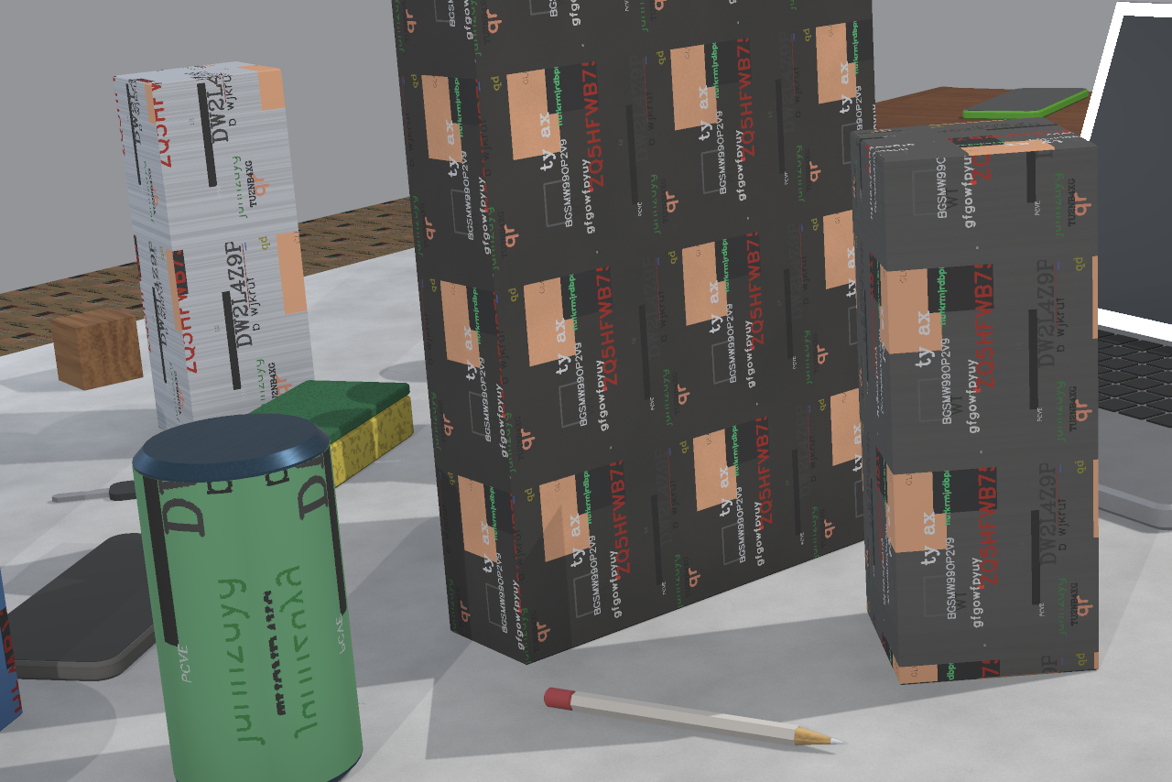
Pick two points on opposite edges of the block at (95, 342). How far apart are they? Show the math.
True span ≈ 4.9 cm
Edges: (91, 311), (102, 386)
Span in pixels = √((102 − 91)² + (386 − 311)²) = 76 px
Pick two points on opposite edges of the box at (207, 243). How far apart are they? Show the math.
True span ≈ 9.5 cm
Edges: (135, 253), (298, 232)
Span in pixels = √((298 − 135)² + (253 − 232)²) = 164 px
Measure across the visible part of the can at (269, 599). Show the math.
True span ≈ 6.4 cm
Edges: (152, 612), (345, 591)
Span in pixels = √((345 − 152)² + (612 − 591)²) = 194 px
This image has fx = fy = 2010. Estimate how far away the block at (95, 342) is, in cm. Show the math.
Distance from the camera = focal length × true span ÷ span in pixels = 2010 × 4.9 ÷ 76 = 129.6 cm
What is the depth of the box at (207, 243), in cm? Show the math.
Distance from the camera = focal length × true span ÷ span in pixels = 2010 × 9.5 ÷ 164 = 116.4 cm
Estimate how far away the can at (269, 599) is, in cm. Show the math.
Distance from the camera = focal length × true span ÷ span in pixels = 2010 × 6.4 ÷ 194 = 66.3 cm
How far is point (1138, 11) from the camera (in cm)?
120.2
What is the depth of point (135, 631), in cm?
82.3
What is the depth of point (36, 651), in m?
0.809
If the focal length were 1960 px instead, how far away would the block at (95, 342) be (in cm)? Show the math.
Distance from the camera = focal length × true span ÷ span in pixels = 1960 × 4.9 ÷ 76 = 126.4 cm
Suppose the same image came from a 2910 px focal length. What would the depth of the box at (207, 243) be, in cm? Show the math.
Distance from the camera = focal length × true span ÷ span in pixels = 2910 × 9.5 ÷ 164 = 168.6 cm
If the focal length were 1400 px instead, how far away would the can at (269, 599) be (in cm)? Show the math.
Distance from the camera = focal length × true span ÷ span in pixels = 1400 × 6.4 ÷ 194 = 46.2 cm
